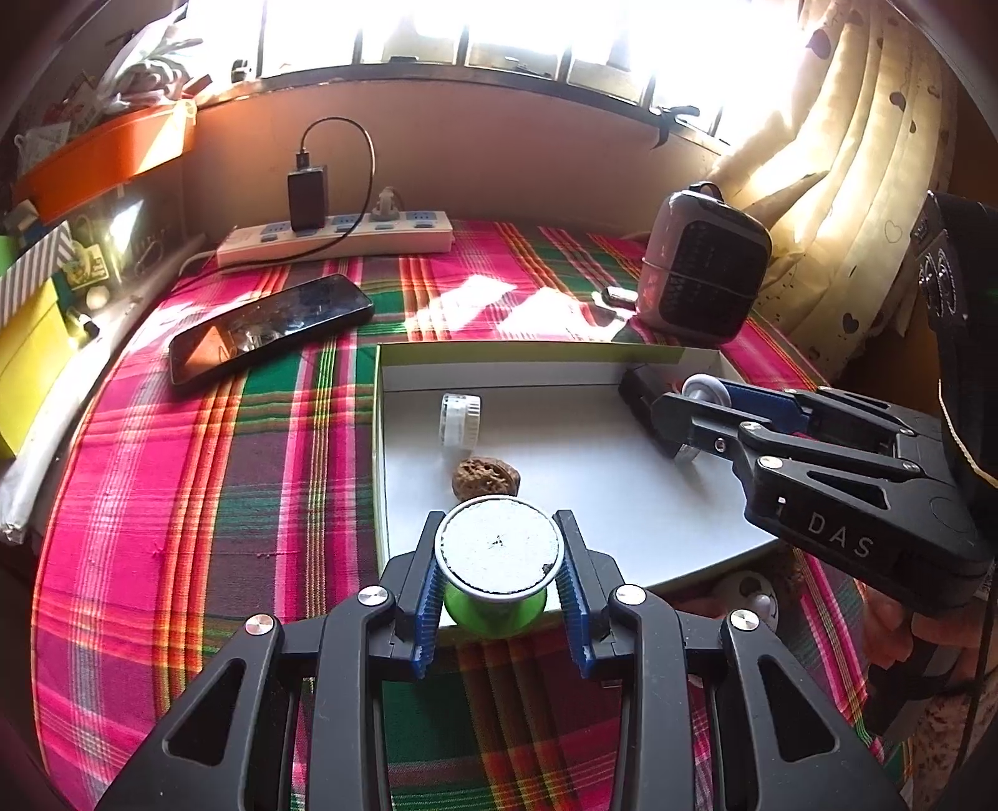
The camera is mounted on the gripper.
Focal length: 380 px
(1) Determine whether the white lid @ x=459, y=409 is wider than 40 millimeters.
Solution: nope
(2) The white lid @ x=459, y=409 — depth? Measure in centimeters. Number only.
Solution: 18.2
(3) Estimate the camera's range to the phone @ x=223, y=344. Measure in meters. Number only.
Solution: 0.213
